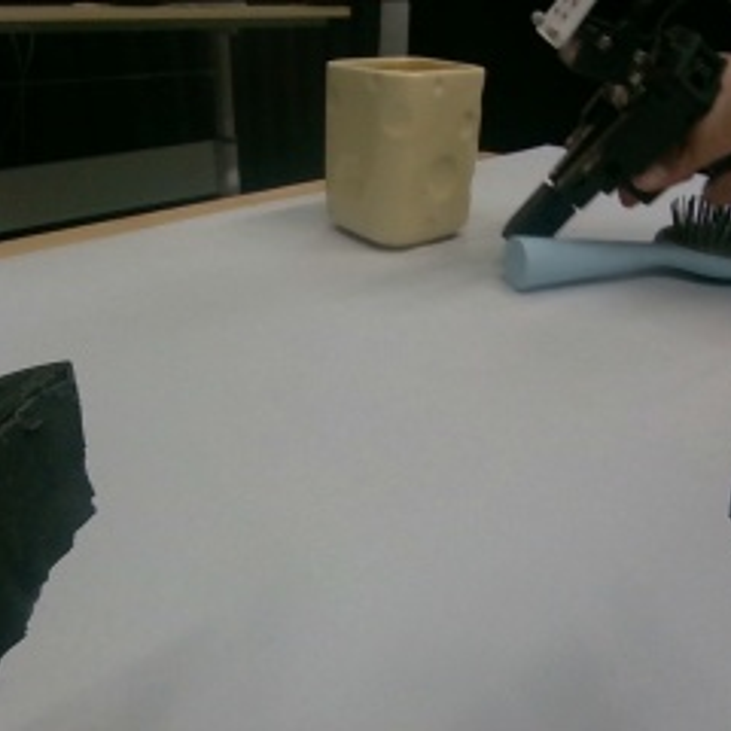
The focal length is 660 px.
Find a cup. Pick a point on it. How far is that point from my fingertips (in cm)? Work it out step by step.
Where the fingertips would meet: at (406, 377), depth ≈ 11.2 cm
Cup: at (403, 98), depth ≈ 39.5 cm
Forward = object depth − fingertip depth = 39.5 − 11.2 = 28.3 cm
Right of the fingertips ≈ 2.4 cm
Down from the fingertips ≈ -16.2 cm
Total distance = √(forward² + right² + down²) = √(28.3² + 2.4² + (-16.2)²) = 32.7 cm
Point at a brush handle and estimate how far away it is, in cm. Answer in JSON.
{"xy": [546, 263], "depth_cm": 37.7}
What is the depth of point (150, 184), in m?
1.90
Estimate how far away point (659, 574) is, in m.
0.20
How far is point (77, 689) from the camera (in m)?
0.16
